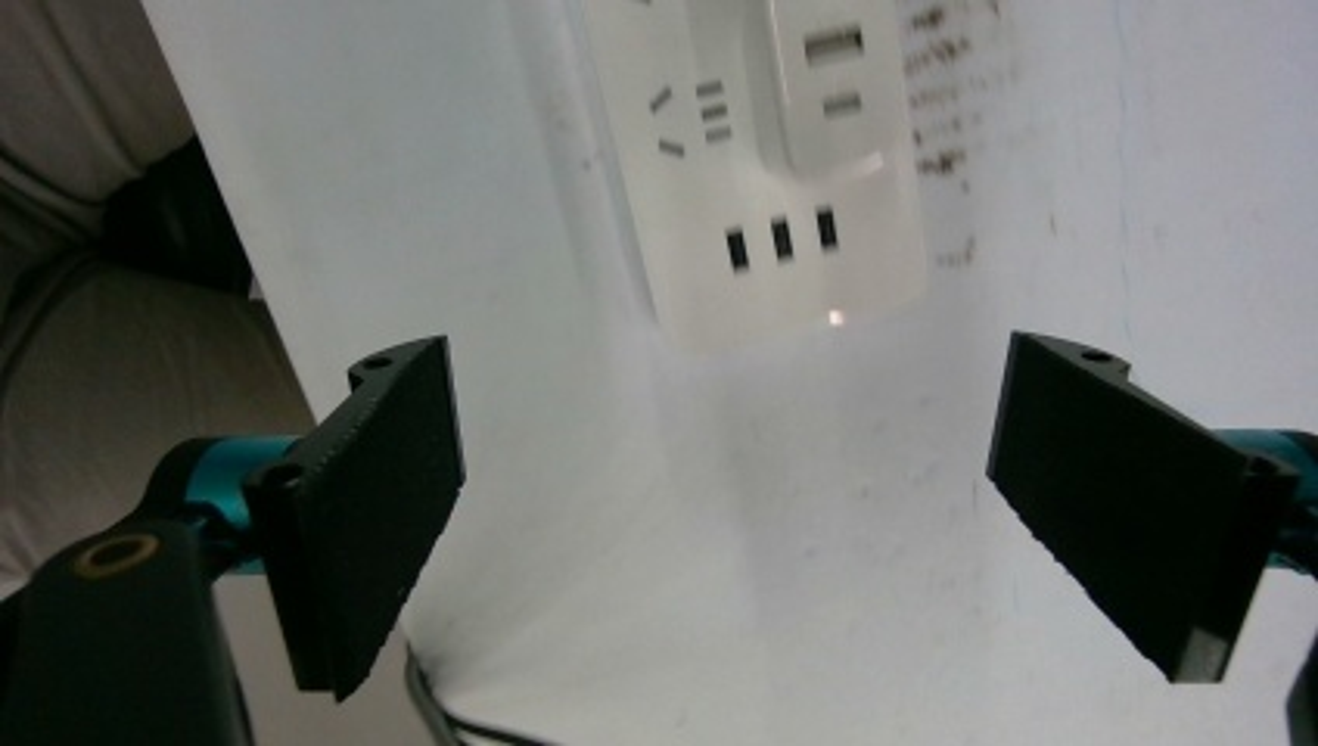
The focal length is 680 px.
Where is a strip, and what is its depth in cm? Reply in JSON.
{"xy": [763, 188], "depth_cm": 20.2}
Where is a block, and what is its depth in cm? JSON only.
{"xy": [834, 79], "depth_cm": 19.4}
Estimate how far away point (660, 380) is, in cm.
24.9
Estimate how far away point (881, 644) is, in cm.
28.6
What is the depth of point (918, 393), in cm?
25.3
